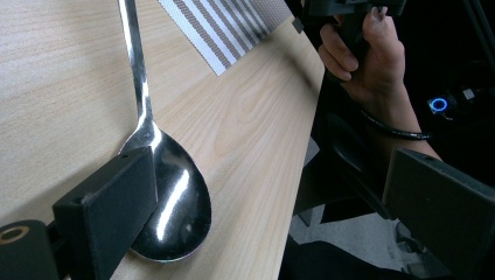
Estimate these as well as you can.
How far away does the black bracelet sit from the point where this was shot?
0.316 meters
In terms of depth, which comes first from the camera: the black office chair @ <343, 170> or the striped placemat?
the striped placemat
